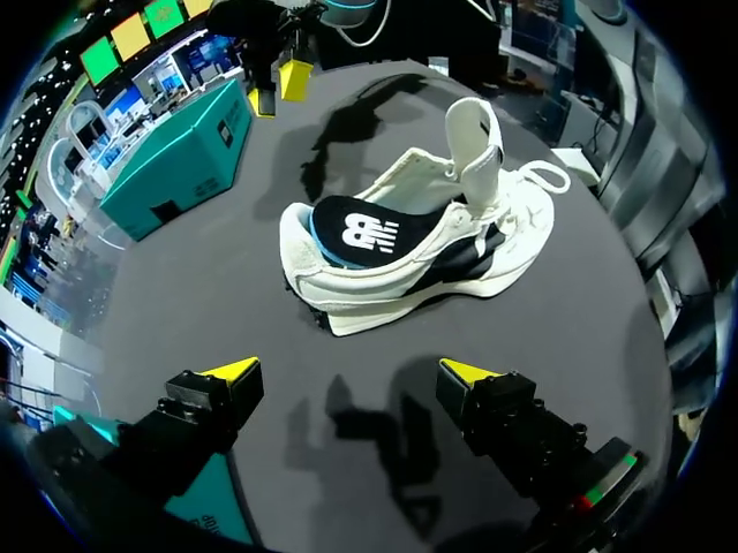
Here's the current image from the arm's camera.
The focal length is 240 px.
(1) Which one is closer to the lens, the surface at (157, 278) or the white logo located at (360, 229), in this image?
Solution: the white logo located at (360, 229)
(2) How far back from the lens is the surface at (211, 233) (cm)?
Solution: 34 cm or so.
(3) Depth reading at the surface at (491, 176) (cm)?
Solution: Close to 12 cm.
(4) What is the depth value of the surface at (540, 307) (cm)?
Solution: Somewhere near 20 cm.
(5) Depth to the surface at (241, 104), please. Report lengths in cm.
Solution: Around 47 cm.
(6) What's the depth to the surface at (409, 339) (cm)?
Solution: Somewhere near 22 cm.
